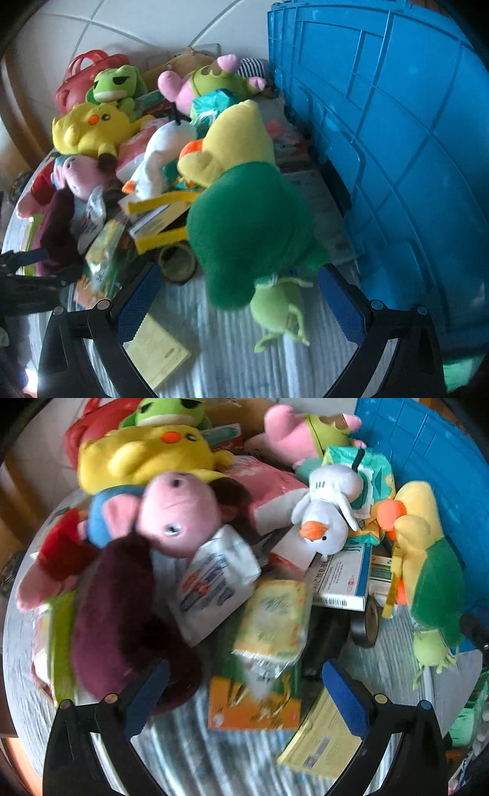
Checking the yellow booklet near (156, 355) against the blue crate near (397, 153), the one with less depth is the blue crate.
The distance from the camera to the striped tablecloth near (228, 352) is 17.7 centimetres.
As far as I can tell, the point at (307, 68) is 18.2 centimetres from the camera.
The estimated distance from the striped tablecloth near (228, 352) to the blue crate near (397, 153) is 25.6 centimetres.
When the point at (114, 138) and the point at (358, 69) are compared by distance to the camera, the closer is the point at (358, 69).
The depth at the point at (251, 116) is 17.0 centimetres.
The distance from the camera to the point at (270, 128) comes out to 29.8 centimetres.
